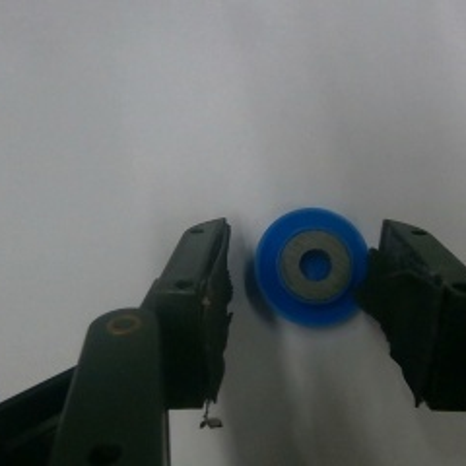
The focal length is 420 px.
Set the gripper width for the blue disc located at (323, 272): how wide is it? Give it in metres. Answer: 0.026 metres
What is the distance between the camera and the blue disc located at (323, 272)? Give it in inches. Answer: I'd say 3.9 inches.
